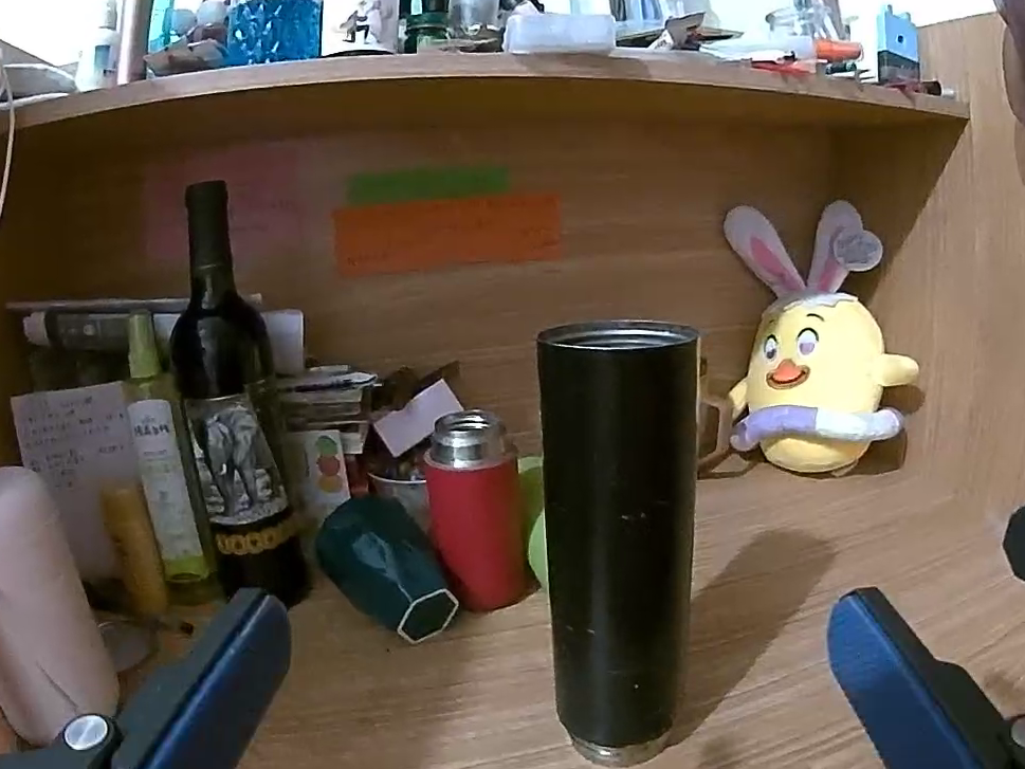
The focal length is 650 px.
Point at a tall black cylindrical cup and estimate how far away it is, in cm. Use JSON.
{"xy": [617, 535], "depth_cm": 24.4}
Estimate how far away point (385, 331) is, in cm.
58.3
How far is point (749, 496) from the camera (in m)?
0.588
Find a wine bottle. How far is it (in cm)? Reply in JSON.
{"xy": [234, 403], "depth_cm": 37.1}
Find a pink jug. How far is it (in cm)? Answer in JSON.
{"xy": [17, 593], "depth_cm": 22.9}
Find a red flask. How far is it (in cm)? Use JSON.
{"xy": [472, 509], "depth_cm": 40.1}
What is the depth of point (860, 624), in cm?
9.6
